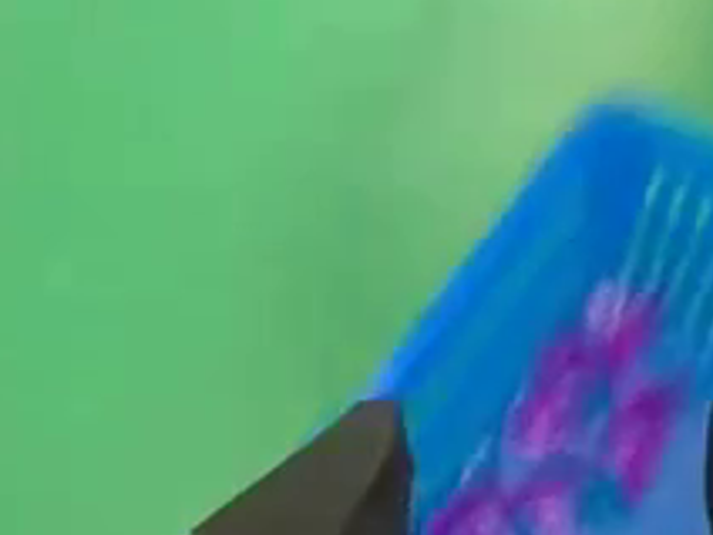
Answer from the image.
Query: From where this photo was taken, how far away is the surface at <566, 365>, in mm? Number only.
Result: 275
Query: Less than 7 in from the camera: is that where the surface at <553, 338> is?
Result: Nope
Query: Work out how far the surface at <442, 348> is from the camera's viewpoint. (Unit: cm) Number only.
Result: 22.8
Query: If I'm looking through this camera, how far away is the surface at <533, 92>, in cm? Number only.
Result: 34.8
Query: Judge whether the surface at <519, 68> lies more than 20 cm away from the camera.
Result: Yep
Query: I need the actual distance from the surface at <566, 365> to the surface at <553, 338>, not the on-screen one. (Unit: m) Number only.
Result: 0.008
